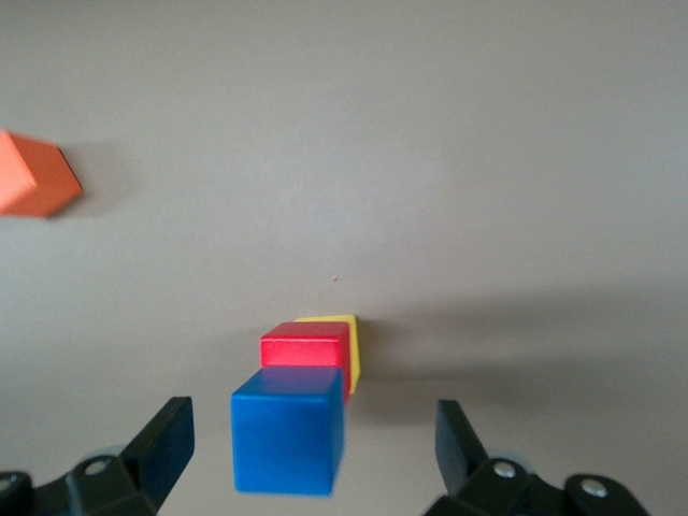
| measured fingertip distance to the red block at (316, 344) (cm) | 7.8 |
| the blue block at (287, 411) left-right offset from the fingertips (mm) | left by 17 |
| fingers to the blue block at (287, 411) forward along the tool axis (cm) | 3.3 |
